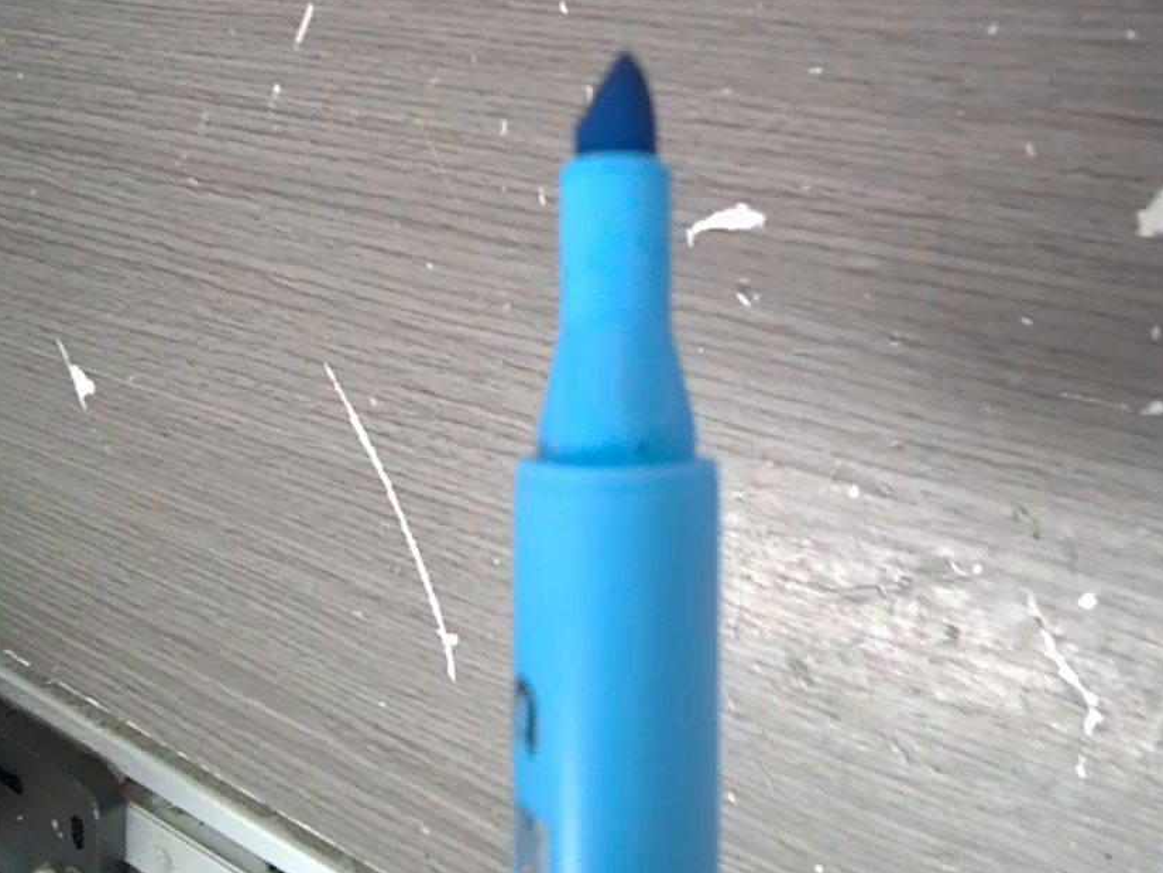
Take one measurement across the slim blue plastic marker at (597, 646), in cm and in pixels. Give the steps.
Actual size ≈ 1.4 cm
Edge pixels: (514, 646), (716, 646)
Size in the image = 716 - 514 = 202 px
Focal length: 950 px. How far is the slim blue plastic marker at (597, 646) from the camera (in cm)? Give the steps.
Distance from the camera = focal length × actual size / size in the image = 950 × 1.4 / 202 = 6.6 cm
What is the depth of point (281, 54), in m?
0.230
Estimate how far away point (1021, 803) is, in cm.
17.7
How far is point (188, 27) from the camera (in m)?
0.242
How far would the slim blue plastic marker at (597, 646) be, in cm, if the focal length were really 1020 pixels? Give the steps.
Distance from the camera = focal length × actual size / size in the image = 1020 × 1.4 / 202 = 7.1 cm
